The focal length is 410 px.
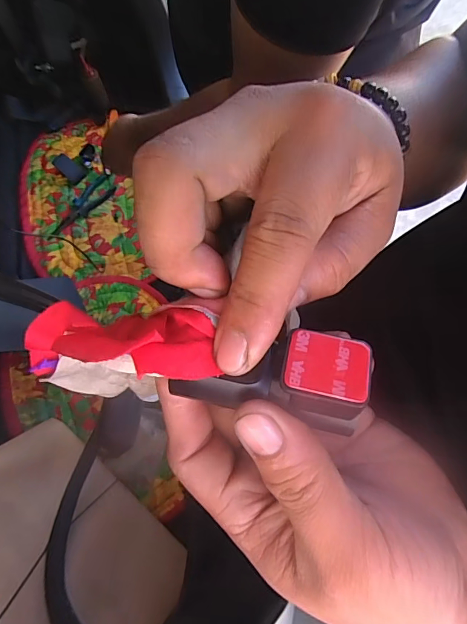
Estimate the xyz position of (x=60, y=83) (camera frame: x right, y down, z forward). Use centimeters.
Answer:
(-45.8, -60.1, 109.2)

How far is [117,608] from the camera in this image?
562mm

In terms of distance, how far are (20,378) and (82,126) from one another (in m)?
0.62

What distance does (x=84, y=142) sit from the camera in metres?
1.01

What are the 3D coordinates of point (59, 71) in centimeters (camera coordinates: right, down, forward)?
(-45.7, -63.0, 108.6)

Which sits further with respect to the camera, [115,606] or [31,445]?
[31,445]

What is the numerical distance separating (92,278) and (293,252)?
81.8 centimetres

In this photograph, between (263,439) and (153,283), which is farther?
(153,283)

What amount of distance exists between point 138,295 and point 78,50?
2.427ft

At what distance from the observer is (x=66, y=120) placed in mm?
1007

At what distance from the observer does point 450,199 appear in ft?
1.11

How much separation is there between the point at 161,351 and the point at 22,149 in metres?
1.06

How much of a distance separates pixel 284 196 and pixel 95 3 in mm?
1211

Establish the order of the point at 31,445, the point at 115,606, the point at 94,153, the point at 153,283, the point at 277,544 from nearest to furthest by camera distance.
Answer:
the point at 277,544
the point at 115,606
the point at 31,445
the point at 153,283
the point at 94,153

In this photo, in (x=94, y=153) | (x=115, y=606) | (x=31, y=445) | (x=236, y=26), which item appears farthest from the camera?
(x=94, y=153)

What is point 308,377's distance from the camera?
12.7 cm

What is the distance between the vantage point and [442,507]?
6.62 inches

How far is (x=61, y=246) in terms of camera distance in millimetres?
905

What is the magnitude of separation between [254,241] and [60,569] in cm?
63.6

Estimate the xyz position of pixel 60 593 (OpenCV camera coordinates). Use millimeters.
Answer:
(-233, 377, 555)

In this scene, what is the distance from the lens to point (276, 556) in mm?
148

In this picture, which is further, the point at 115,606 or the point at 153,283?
the point at 153,283

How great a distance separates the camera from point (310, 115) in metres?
0.13
